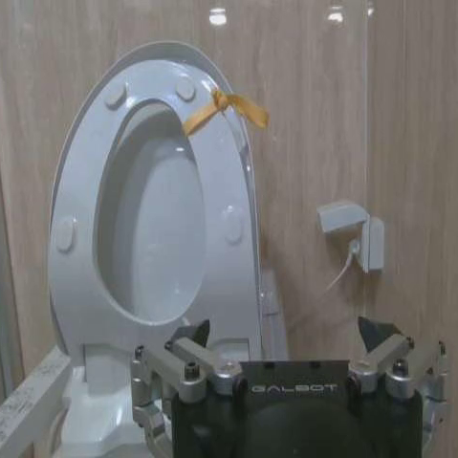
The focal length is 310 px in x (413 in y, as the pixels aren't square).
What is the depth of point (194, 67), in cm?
57.1
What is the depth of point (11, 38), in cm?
85.9
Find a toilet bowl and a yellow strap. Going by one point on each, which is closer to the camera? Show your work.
Toilet bowl: pixel (152, 251), depth ≈ 61.6 cm
Yellow strap: pixel (244, 106), depth ≈ 55.2 cm
Depths: 55.2 < 61.6
Closer to the camera: yellow strap
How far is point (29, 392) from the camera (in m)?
0.57
